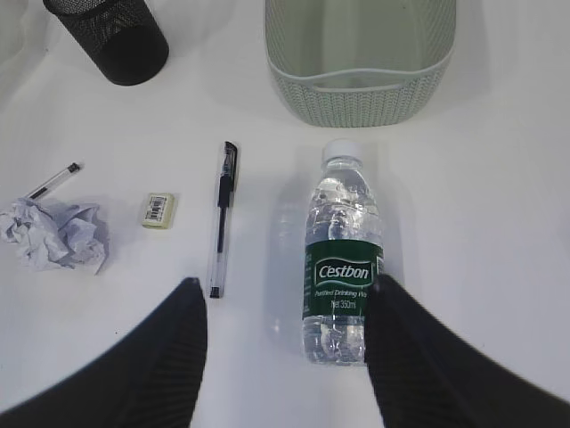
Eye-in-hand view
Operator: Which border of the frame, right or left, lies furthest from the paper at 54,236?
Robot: right
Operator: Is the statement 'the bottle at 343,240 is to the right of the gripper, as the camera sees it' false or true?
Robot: true
